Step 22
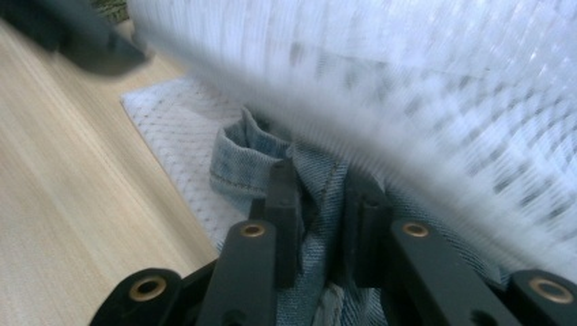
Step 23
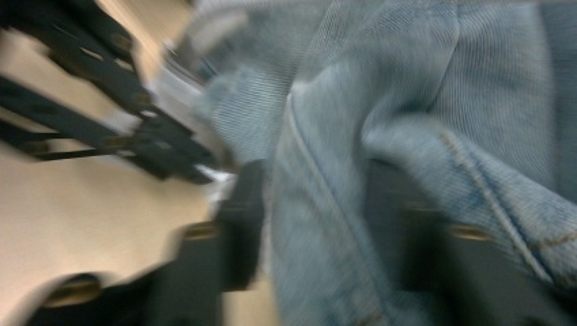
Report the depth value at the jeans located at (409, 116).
~4.0 inches
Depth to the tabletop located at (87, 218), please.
~5.9 inches
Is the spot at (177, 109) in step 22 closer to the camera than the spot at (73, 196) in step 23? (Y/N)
N
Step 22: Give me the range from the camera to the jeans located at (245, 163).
~5.1 inches
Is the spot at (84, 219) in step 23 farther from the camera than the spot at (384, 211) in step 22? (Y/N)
Y
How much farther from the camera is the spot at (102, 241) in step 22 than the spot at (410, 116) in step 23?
1.9 inches
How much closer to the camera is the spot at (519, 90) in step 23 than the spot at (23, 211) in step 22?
1.9 inches
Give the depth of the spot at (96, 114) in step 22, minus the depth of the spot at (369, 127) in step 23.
3.1 inches
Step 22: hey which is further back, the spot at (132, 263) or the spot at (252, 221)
the spot at (132, 263)
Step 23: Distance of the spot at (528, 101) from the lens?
~3.8 inches
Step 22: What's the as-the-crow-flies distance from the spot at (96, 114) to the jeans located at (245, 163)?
~4.4 inches
